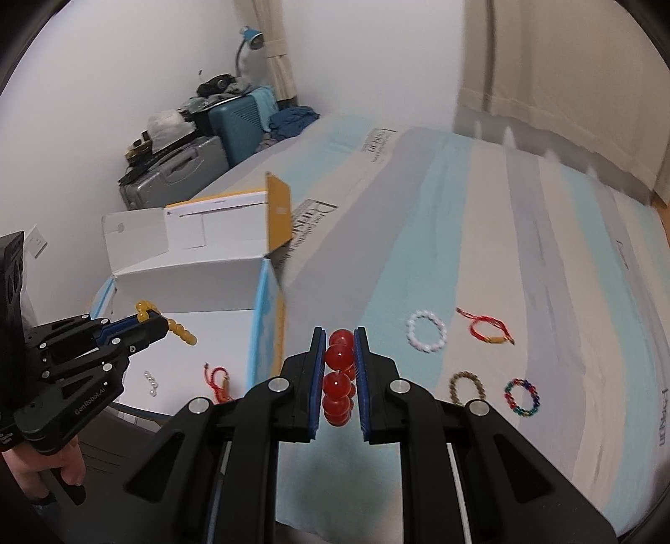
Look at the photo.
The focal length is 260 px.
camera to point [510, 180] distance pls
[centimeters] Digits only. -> 70.9
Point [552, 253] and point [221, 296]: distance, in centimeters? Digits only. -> 75.0
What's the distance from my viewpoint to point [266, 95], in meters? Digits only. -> 0.984
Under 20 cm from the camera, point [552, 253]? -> no
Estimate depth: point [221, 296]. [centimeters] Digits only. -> 40.9
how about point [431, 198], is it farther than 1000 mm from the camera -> no
